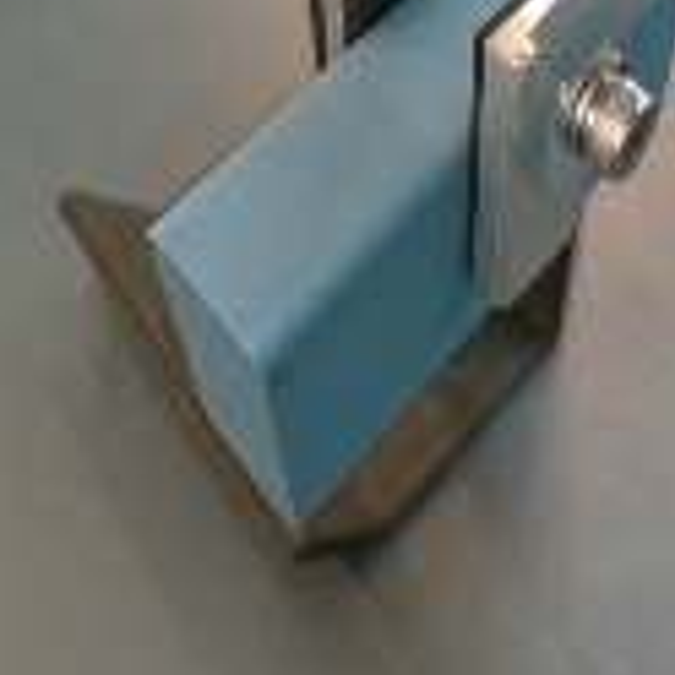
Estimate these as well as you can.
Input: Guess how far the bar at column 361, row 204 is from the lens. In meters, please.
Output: About 0.129 m
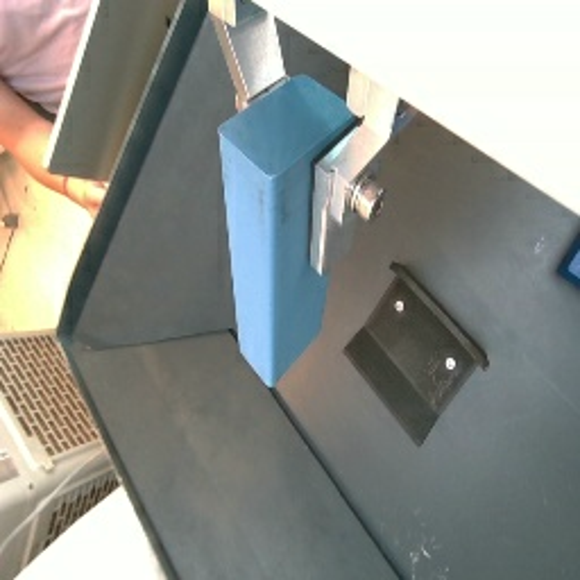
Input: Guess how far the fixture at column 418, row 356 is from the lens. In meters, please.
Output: About 0.427 m
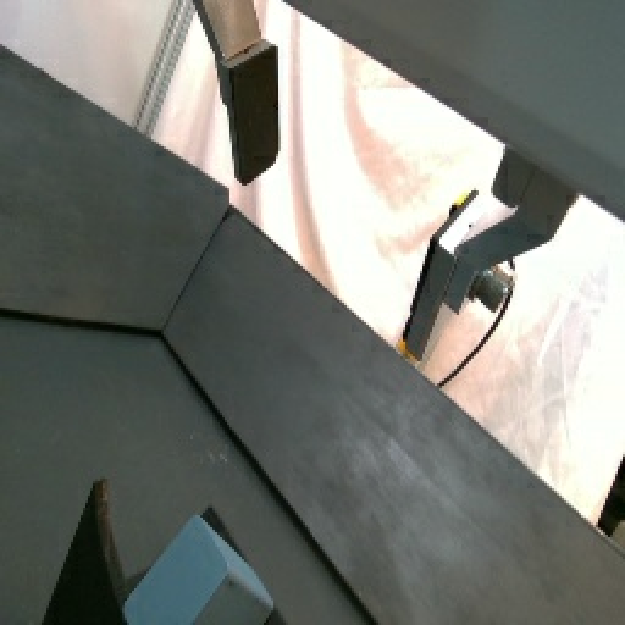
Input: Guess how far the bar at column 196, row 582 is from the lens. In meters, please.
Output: About 0.158 m
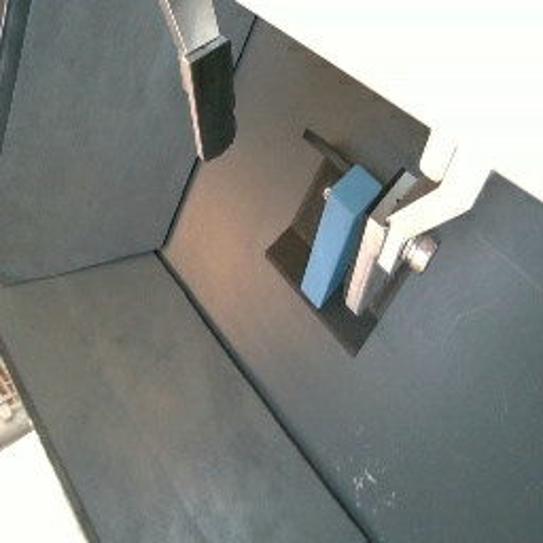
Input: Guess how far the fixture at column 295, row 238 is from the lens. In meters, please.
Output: About 0.359 m
